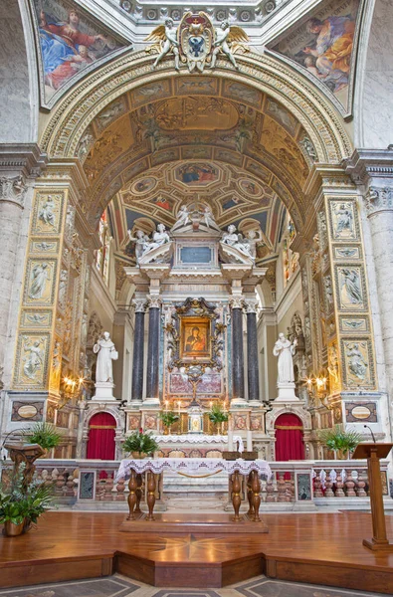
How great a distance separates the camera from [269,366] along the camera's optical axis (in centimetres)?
2462

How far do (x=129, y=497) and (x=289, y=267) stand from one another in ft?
54.9

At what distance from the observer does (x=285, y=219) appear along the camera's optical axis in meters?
22.7

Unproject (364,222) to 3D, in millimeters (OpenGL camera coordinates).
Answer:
(4309, 1950, -12500)

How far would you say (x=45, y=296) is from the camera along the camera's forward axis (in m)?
11.7

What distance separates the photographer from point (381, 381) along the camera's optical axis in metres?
11.2

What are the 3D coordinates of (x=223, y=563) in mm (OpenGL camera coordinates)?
(238, -2346, -4316)

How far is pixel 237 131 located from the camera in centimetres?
1670

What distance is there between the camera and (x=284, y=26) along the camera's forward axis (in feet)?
43.9

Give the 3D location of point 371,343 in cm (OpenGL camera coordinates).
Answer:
(414, -107, -1152)

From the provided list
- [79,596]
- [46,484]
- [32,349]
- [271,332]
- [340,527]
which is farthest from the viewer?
[271,332]

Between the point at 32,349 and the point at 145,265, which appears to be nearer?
the point at 32,349

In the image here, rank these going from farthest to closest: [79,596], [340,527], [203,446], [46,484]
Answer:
[203,446] > [46,484] > [340,527] > [79,596]

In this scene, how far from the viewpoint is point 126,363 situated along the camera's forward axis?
27453mm

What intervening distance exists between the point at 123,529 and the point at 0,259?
7544 mm

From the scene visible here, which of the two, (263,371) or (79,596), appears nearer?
(79,596)

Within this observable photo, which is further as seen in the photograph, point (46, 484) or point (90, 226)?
point (90, 226)

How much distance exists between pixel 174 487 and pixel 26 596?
24.2ft

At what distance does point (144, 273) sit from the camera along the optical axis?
17562 mm

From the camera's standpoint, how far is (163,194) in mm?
22766

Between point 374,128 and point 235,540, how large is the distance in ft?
36.8

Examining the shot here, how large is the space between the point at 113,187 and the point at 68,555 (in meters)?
14.3

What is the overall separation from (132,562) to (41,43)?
1275cm
